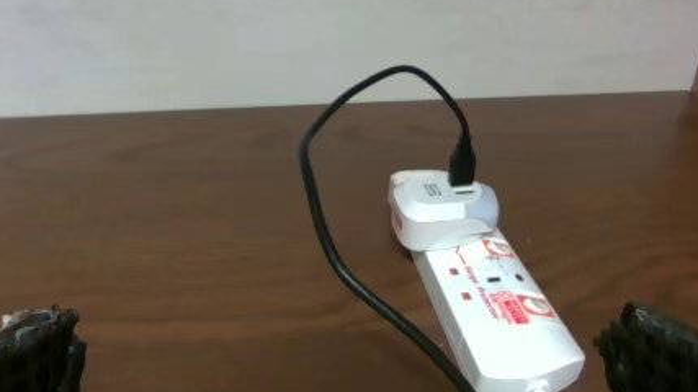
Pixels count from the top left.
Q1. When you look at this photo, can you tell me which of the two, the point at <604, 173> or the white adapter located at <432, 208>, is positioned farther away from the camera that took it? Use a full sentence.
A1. Of the point at <604, 173> and the white adapter located at <432, 208>, the one farther from the camera is the point at <604, 173>.

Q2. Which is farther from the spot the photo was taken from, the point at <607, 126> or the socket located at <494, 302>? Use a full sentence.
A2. In terms of distance to the camera, between the point at <607, 126> and the socket located at <494, 302> the larger belongs to the point at <607, 126>.

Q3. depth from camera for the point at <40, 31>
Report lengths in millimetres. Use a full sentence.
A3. The point at <40, 31> sits 528 millimeters from the camera.

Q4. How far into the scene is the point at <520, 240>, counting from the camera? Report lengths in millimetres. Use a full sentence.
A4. The point at <520, 240> has a depth from the camera of 406 millimeters.

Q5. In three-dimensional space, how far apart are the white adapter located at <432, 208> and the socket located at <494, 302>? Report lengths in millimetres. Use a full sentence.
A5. The distance of the white adapter located at <432, 208> from the socket located at <494, 302> is about 71 millimeters.

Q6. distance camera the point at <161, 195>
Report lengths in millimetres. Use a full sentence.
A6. The estimated depth of the point at <161, 195> from the camera is 448 millimeters.

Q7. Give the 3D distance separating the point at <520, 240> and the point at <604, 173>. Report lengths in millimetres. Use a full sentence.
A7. Measured in 3D, the distance from the point at <520, 240> to the point at <604, 173> is 148 millimeters.

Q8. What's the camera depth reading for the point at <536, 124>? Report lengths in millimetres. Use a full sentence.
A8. Along the camera's viewing axis, the point at <536, 124> is 582 millimeters out.

